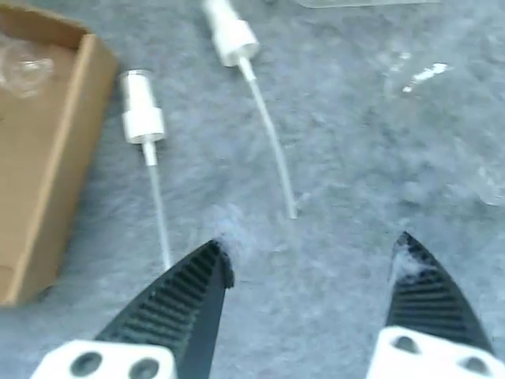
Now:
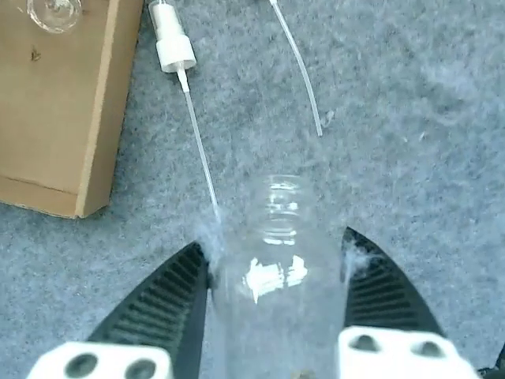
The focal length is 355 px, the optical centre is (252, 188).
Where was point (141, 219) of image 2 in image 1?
[91, 303]
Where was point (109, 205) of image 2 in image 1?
[56, 285]
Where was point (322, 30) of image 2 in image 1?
[301, 108]
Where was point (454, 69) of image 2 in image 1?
[439, 155]
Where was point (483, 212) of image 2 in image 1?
hidden
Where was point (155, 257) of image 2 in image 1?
hidden
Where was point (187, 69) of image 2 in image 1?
[157, 141]
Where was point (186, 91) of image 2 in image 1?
[152, 164]
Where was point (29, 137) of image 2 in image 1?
out of view
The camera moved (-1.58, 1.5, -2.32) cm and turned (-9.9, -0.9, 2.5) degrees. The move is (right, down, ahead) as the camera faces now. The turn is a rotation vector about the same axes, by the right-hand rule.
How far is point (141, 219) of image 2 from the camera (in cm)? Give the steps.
In image 1: (91, 303)
Lens distortion: small
Without the rotation = (91, 303) rotated by (9.9, 0.9, -2.5) degrees = (108, 244)
Parallax in x = 108 - 141 = -33 px
Pixels from centre = 108 - 252 = -144 px
Depth = (focal length × move right - pixels from centre × move ahead) / parallax = (355 × (-1.58) - (-144) × (-2.32)) / (-33) = (-560.9 - 334.08) / (-33) = -894.98 / (-33) = 27.1 cm
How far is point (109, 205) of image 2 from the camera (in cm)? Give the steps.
In image 1: (56, 285)
Lens distortion: small
Without the rotation = (56, 285) rotated by (9.9, 0.9, -2.5) degrees = (72, 229)
Parallax in x = 72 - 109 = -37 px
Pixels from centre = 72 - 252 = -180 px
Depth = (focal length × move right - pixels from centre × move ahead) / parallax = (355 × (-1.58) - (-180) × (-2.32)) / (-37) = (-560.9 - 417.6) / (-37) = -978.5 / (-37) = 26.4 cm
